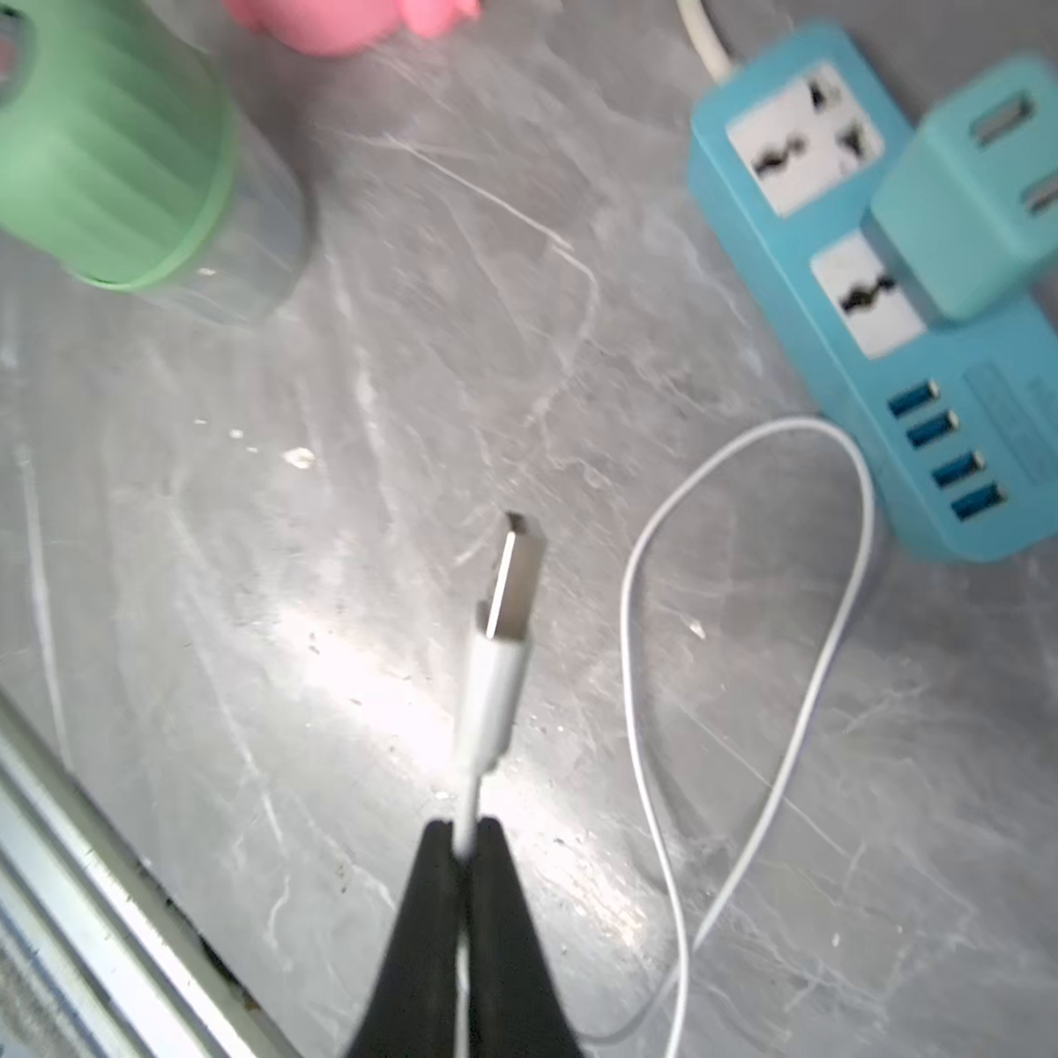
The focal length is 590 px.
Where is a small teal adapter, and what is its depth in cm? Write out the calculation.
Location: (973, 212)
Endpoints: (938, 104), (1053, 261)
Span in pixels = sqrt((1053 - 938)**2 + (261 - 104)**2) = 195 px
Physical span ~ 4.2 cm
Distance from the camera = focal length * physical span / span in pixels = 590 * 4.2 / 195 = 12.7 cm
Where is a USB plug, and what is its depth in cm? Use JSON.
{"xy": [509, 585], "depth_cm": 7.7}
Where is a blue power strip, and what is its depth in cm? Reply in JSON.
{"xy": [1019, 458], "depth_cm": 15.9}
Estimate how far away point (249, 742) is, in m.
0.26
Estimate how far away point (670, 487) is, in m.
0.21
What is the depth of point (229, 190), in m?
0.22
